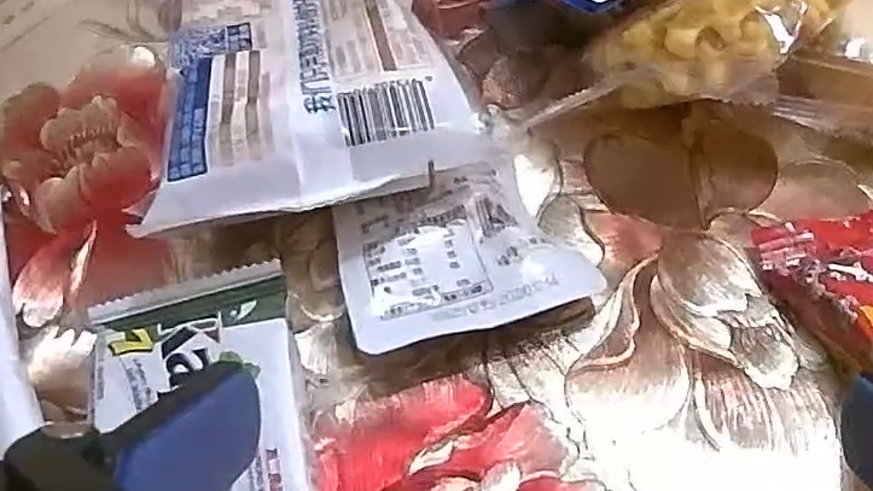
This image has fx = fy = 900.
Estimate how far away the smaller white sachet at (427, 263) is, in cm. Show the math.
Physical size ≈ 5.7 cm
Opposite edges: (343, 291), (539, 227)
Apparent size = √((539 − 343)² + (291 − 227)²) = 206 px
Distance from the camera = focal length × physical size ÷ apparent size = 900 × 5.7 ÷ 206 = 24.9 cm
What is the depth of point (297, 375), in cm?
22.1
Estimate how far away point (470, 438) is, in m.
0.23
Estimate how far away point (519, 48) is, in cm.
30.9
